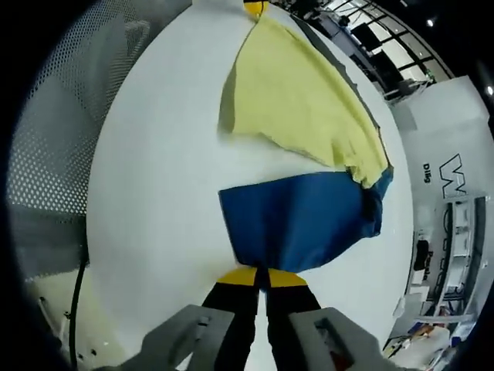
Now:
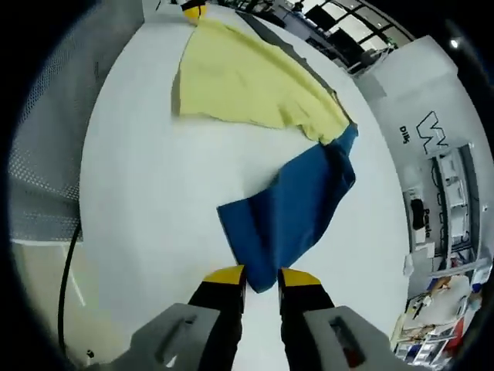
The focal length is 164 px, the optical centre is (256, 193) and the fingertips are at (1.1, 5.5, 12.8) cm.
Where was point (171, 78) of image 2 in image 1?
[222, 80]
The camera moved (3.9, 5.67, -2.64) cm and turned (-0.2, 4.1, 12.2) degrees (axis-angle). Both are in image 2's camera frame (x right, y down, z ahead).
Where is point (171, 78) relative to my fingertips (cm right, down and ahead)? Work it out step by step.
Match in image 1: (222, 80)
Lens distortion: too large to triangulate
Depth by eye ≈ 13.9 cm
Right of the camera ≈ -10.1 cm
Down from the camera ≈ -13.8 cm
From the fingertips = (right, down, depth) - fingertips = (-10.1, -13.8, 13.9) - (1.1, 5.5, 12.8) = (-11.2, -19.3, 1.1) cm
Between the fingers? no
